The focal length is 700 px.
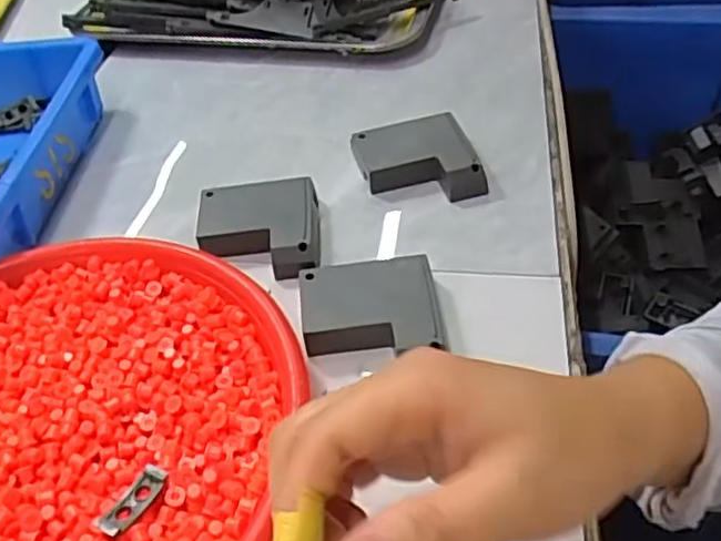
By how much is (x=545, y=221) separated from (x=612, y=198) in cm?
35.5

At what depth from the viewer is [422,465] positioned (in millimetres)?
199

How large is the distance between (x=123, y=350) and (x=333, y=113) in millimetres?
278

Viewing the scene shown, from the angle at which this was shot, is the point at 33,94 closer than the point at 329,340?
No

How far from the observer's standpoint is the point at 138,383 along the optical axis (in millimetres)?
357

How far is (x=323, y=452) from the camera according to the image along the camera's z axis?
19.8 cm

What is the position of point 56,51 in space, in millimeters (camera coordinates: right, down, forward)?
(-247, -177, 552)

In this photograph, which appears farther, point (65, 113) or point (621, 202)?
point (621, 202)

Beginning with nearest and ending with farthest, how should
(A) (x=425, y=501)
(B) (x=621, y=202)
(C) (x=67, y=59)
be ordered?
(A) (x=425, y=501) < (C) (x=67, y=59) < (B) (x=621, y=202)

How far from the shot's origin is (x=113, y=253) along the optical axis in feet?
1.349

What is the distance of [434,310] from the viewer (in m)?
0.375

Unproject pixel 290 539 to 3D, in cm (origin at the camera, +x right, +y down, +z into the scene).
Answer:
(-1.9, 7.2, 19.1)

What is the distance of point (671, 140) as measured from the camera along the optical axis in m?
0.868

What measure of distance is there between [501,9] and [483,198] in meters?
0.279

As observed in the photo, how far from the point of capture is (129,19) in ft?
2.130

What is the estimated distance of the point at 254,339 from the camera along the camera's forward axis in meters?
0.370

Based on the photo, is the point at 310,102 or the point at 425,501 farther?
the point at 310,102

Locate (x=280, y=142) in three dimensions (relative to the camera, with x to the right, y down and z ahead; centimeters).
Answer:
(-6.2, -9.9, 53.8)

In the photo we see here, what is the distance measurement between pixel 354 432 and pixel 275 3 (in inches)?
20.15

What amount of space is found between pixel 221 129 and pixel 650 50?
53.0cm

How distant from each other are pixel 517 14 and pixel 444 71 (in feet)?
0.396

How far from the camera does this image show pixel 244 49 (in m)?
0.621

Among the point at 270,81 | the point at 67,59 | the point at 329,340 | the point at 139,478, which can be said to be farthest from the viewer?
the point at 270,81
